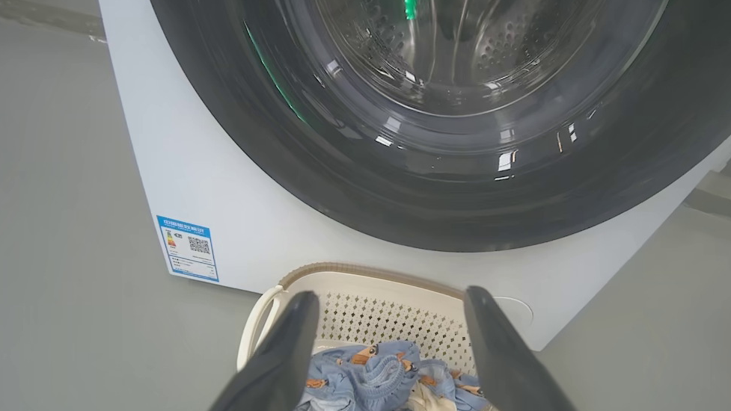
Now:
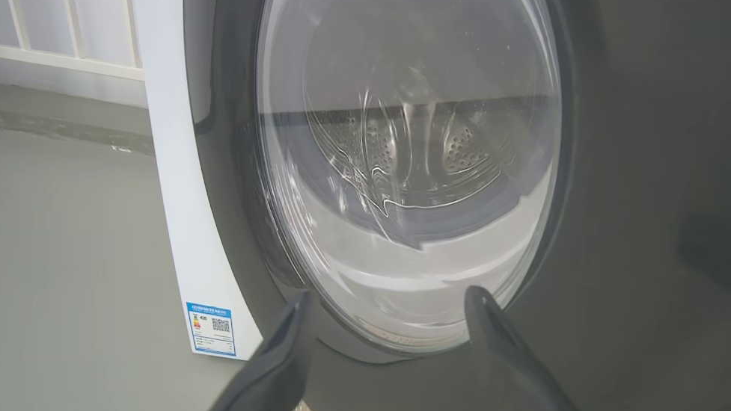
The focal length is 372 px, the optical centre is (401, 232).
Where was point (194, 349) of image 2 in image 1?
[171, 270]
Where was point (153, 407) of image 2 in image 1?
[123, 331]
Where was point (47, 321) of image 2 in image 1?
[5, 228]
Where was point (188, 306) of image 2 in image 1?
[160, 220]
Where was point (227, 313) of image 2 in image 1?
[206, 232]
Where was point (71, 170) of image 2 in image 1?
[41, 60]
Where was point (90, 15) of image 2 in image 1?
out of view
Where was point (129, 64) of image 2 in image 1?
out of view
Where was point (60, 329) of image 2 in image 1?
[19, 237]
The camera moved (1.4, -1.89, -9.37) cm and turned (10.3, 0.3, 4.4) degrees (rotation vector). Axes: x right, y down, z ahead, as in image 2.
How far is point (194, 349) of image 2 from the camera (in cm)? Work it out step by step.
Same point in image 1: (171, 270)
Lens distortion: small
Without the rotation = (171, 270) rotated by (-10.3, -0.3, -4.4) degrees = (165, 359)
Parallax in x = 165 - 194 = -29 px
Pixels from centre = 165 - 401 = -236 px
Depth = (focal length * move right - pixels from centre * move ahead) / parallax = (372 * 1.4 - (-236) * (-9.37)) / (-29) = (520.8 - 2211.32) / (-29) = -1690.52 / (-29) = 58.3 cm
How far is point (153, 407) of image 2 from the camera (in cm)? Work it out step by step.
Same point in image 1: (123, 331)
Lens distortion: small
Without the rotation = (123, 331) rotated by (-10.3, -0.3, -4.4) degrees = (111, 431)
Parallax in x = 111 - 153 = -42 px
Pixels from centre = 111 - 401 = -290 px
Depth = (focal length * move right - pixels from centre * move ahead) / parallax = (372 * 1.4 - (-290) * (-9.37)) / (-42) = (520.8 - 2717.3) / (-42) = -2196.5 / (-42) = 52.3 cm
